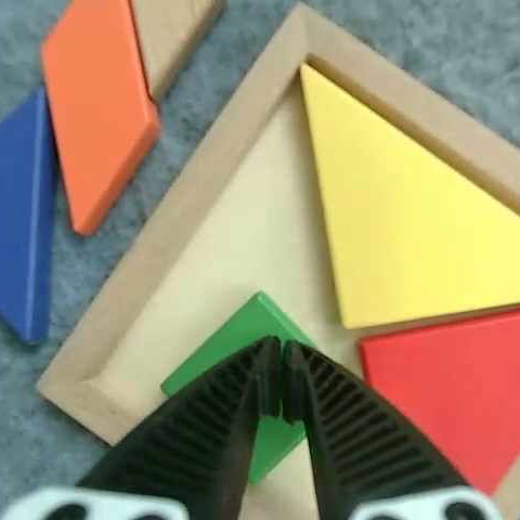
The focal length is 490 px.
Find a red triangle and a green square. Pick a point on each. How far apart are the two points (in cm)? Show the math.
Red triangle: pixel (494, 379), depth ≈ 12.4 cm
Green square: pixel (224, 341), depth ≈ 12.2 cm
Offset in the image plane ≈ 6.9 cm
Depth offset = 12.4 - 12.2 = 0.2 cm
Straight-line distance = √(offset in the image plane² + depth offset²) = √(6.9² + 0.2²) = 6.9 cm
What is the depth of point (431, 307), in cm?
12.4
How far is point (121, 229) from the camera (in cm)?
13.4
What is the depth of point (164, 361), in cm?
13.1
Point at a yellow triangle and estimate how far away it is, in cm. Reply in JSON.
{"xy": [419, 218], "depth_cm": 12.4}
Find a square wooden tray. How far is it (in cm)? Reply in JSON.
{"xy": [193, 195], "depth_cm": 12.6}
